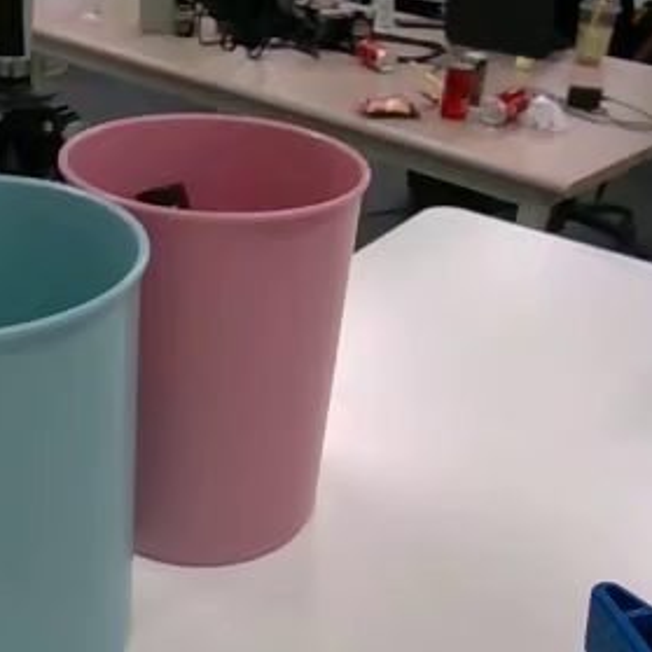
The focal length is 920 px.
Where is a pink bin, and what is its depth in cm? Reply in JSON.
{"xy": [241, 311], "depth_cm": 44.9}
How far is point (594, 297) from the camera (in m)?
0.894
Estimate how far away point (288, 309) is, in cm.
46.0
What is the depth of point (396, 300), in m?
0.857
